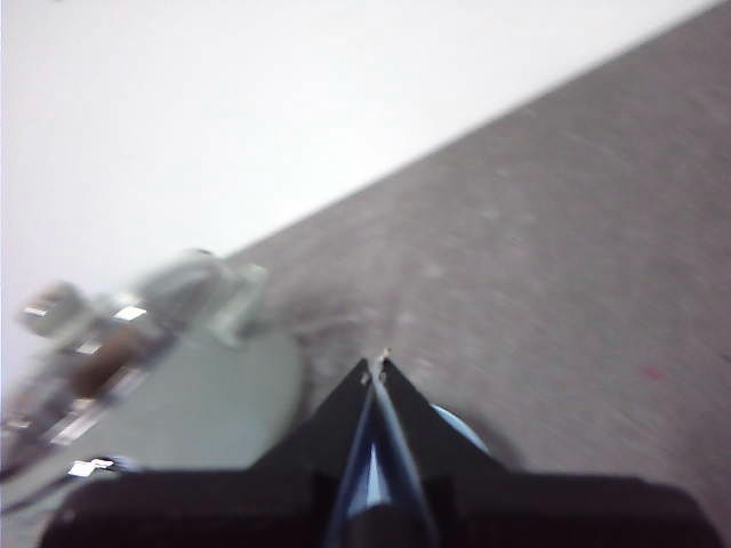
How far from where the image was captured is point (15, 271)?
0.98 metres

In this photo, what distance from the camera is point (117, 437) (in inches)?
12.48

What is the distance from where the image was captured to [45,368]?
0.47 meters

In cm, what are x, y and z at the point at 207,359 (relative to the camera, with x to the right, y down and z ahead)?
(-11.5, 6.0, 35.4)

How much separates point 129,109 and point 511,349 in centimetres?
69.1

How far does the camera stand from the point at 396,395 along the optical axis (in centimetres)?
10.7

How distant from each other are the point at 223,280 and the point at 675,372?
1.010 feet

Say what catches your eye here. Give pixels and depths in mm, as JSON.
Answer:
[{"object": "steamer", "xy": [171, 378], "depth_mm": 336}]

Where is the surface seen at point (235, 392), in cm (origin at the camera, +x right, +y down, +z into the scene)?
(-9.8, 8.5, 36.4)

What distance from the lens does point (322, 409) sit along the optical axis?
0.10 meters

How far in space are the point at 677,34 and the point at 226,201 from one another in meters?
0.68

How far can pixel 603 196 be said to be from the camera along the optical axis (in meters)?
0.43

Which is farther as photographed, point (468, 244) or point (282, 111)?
point (282, 111)

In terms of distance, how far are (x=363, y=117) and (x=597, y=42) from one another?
31.8 centimetres

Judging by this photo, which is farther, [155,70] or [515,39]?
[155,70]

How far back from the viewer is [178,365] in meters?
0.34

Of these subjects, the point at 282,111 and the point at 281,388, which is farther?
the point at 282,111

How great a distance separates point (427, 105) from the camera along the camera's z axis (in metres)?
0.73
